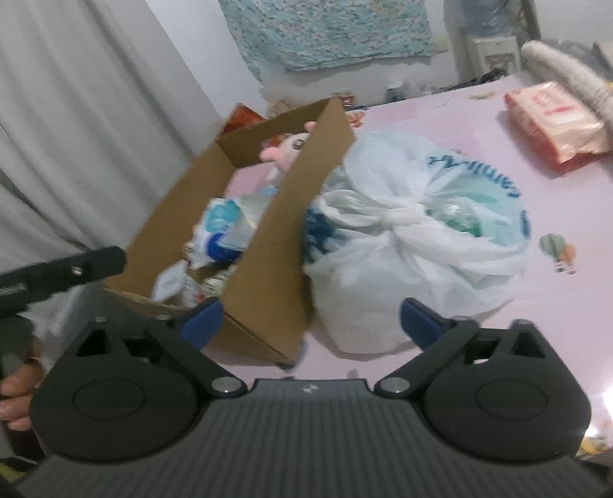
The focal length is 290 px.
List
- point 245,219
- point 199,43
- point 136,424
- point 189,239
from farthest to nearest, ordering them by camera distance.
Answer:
point 199,43
point 189,239
point 245,219
point 136,424

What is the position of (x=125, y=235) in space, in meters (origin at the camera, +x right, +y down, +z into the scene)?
(-1.086, 0.002, 1.435)

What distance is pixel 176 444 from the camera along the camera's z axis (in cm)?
3.7

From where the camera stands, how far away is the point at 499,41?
1.289 meters

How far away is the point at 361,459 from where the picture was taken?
1.44 inches

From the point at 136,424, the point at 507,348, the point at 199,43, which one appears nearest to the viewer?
the point at 136,424

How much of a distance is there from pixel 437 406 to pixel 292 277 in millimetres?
249

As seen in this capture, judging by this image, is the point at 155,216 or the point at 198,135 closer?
the point at 155,216

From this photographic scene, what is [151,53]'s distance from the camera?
1.463m

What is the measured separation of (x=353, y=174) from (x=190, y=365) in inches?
9.36

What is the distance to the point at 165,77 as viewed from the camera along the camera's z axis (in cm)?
159.3

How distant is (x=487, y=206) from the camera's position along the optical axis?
9.29 inches

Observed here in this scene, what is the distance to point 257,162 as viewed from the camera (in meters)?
0.627

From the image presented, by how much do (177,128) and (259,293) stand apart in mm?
1868

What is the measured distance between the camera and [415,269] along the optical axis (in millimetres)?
215

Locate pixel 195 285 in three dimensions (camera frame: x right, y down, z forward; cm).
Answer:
(-16.1, 7.0, 37.8)

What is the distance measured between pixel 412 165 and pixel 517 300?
0.568 ft

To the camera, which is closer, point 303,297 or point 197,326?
point 197,326

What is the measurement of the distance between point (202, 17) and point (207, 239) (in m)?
2.184

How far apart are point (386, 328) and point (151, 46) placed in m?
2.155

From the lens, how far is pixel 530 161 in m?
0.334

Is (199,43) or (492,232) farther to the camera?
(199,43)

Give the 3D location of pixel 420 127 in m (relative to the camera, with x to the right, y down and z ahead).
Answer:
(0.219, -0.216, 0.521)
